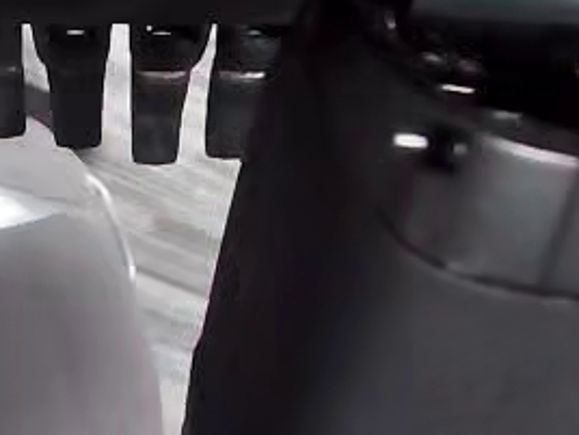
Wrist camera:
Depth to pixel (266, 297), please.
7.2cm
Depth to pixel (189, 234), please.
66.5cm
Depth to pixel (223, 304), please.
8.2cm
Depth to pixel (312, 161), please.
6.7cm
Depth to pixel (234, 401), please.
7.7cm
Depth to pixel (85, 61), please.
14.5cm
